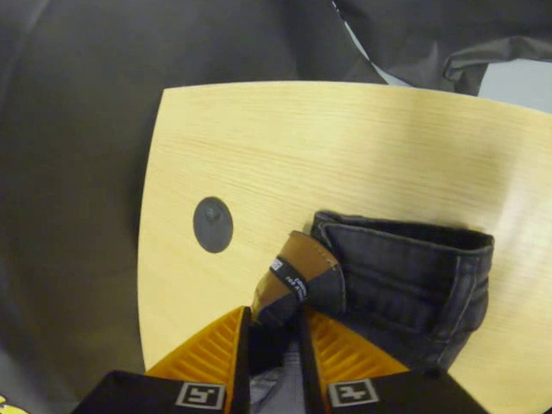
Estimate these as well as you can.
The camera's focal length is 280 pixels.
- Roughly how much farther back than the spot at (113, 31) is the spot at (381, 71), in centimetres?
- Approx. 53.6 centimetres
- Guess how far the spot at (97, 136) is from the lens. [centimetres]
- Approx. 27.6 centimetres
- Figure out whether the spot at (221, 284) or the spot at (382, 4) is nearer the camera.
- The spot at (221, 284)
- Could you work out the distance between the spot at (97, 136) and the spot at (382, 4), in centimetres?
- Approx. 68.7 centimetres
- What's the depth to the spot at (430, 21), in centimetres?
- Approx. 51.3 centimetres
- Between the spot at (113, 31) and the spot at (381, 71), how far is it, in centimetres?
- Approx. 80.1 centimetres
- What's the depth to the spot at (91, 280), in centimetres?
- Approx. 33.2 centimetres
